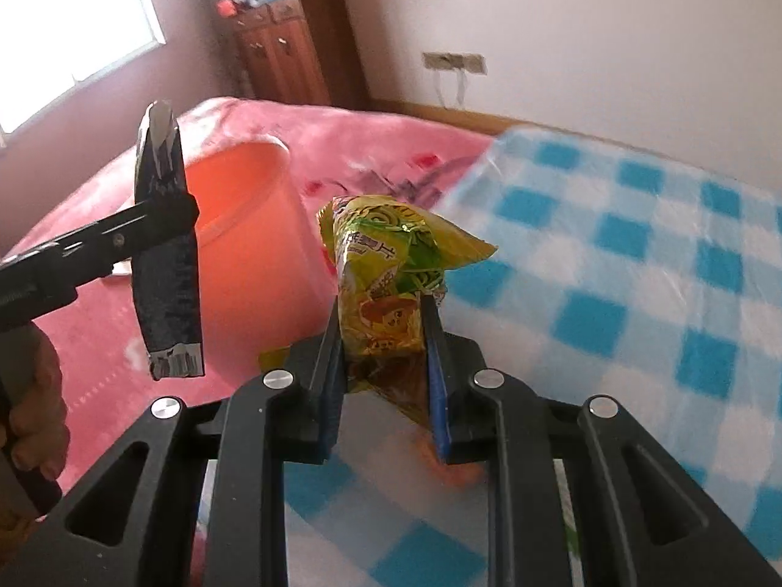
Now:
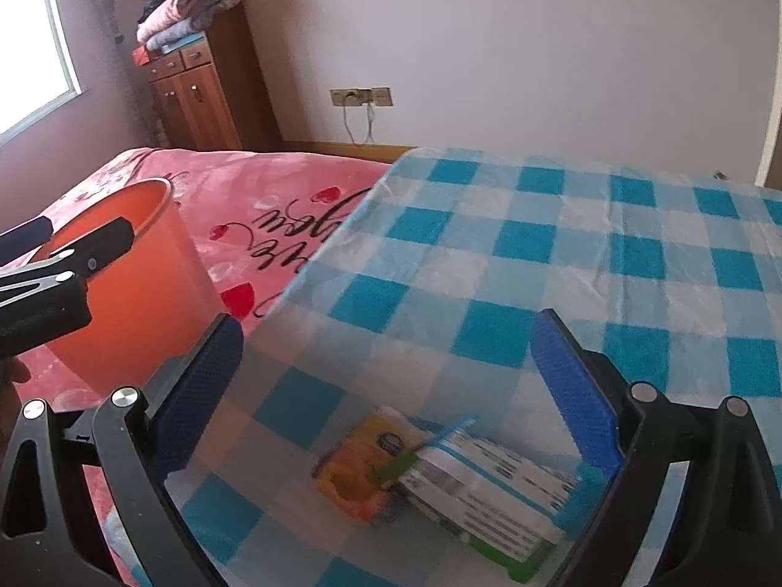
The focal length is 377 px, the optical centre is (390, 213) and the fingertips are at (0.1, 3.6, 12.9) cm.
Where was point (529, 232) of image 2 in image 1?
[625, 227]
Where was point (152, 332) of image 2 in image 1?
[259, 292]
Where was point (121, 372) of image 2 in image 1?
[226, 334]
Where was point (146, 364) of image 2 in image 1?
[253, 326]
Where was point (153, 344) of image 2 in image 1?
[259, 304]
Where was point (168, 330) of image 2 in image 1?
[275, 290]
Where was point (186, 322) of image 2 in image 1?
[293, 283]
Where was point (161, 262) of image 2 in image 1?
[272, 224]
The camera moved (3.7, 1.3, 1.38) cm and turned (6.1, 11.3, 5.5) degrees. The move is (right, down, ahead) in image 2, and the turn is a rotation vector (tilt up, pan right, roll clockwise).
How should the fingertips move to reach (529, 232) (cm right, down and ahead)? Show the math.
In image 1: (625, 227)
Lens distortion: too large to triangulate
Depth by eye ≈ 35.4 cm
Right of the camera ≈ 13.7 cm
Down from the camera ≈ 1.9 cm
Offset = (right, down, depth) - fingertips = (13.7, 1.9, 35.4) - (0.1, 3.6, 12.9) = (13.6, -1.7, 22.5) cm
Is that point where the fingertips would close? no
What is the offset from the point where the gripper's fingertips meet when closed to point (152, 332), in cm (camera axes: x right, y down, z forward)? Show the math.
In image 1: (259, 292)
Lens distortion: too large to triangulate
Depth by eye ≈ 24.8 cm
Right of the camera ≈ -19.2 cm
Down from the camera ≈ 9.6 cm
Offset = (right, down, depth) - fingertips = (-19.2, 9.6, 24.8) - (0.1, 3.6, 12.9) = (-19.3, 6.0, 11.9) cm
Is that point where the fingertips would close? no
